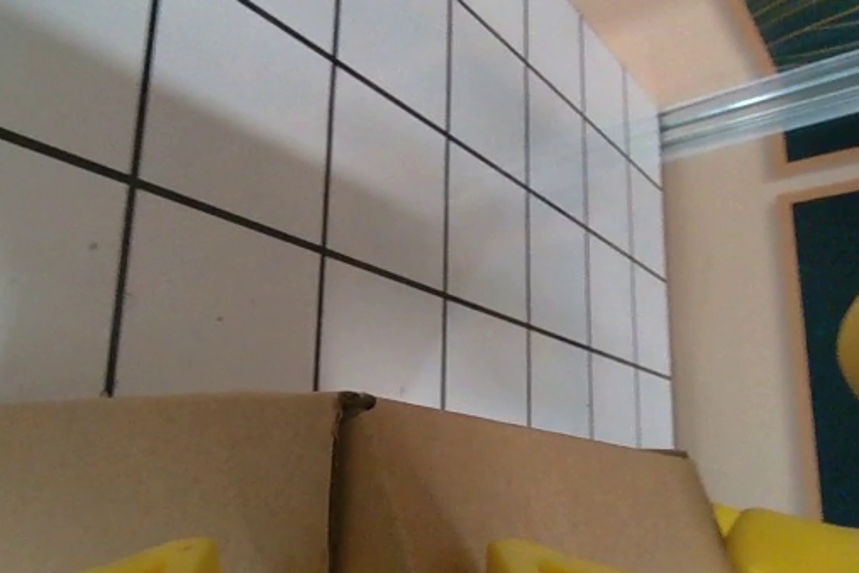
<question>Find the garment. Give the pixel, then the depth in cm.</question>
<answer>I can't spot any garment.</answer>
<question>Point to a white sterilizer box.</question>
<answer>No white sterilizer box in view, so I can't say.</answer>
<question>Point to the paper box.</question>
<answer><170, 494></answer>
